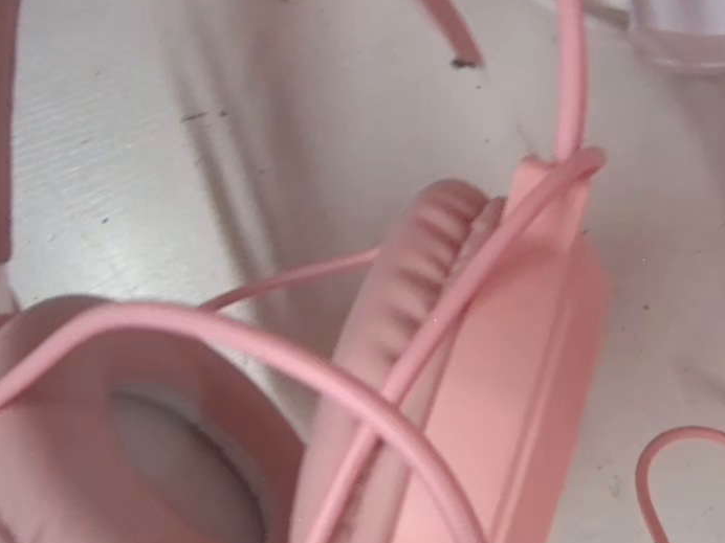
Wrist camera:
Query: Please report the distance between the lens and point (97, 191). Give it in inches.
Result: 11.6 inches.
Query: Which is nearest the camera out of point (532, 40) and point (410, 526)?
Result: Point (410, 526).
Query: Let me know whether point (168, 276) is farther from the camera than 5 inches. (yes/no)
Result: Yes.
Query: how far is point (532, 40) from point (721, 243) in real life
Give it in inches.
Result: 4.1 inches.
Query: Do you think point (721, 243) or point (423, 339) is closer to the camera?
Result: Point (423, 339).
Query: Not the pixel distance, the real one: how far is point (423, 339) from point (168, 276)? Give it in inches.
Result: 7.1 inches.
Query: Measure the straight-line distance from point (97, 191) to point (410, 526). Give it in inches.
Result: 8.3 inches.
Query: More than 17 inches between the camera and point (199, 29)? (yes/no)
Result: No.
